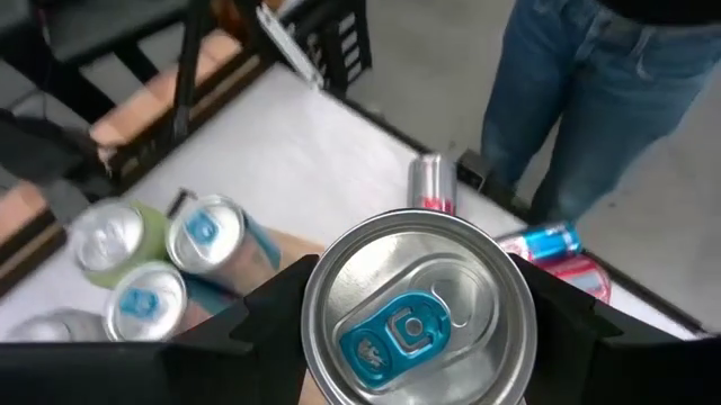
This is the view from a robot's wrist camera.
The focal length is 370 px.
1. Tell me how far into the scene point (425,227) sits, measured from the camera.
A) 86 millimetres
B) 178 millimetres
A
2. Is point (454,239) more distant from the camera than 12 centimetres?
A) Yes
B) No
B
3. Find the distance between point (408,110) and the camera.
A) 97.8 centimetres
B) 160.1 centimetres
B
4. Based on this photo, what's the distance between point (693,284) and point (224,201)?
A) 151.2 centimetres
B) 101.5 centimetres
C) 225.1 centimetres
A
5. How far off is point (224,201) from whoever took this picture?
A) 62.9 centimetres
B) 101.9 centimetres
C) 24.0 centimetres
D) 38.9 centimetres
C
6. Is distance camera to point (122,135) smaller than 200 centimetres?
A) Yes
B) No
A
